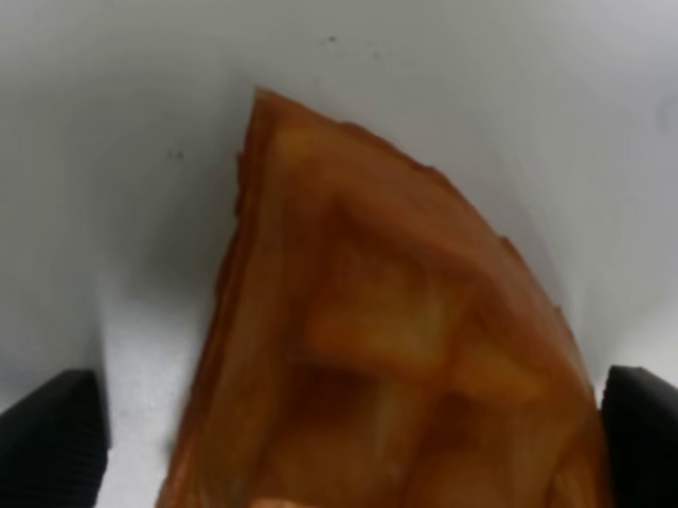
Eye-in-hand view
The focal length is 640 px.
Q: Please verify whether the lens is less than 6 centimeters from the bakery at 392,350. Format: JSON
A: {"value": false}
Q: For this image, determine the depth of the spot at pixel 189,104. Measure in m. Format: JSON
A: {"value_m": 0.113}
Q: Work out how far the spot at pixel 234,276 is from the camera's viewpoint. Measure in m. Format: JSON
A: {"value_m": 0.112}
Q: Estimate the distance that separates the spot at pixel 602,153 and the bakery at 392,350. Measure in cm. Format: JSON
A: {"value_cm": 6.5}
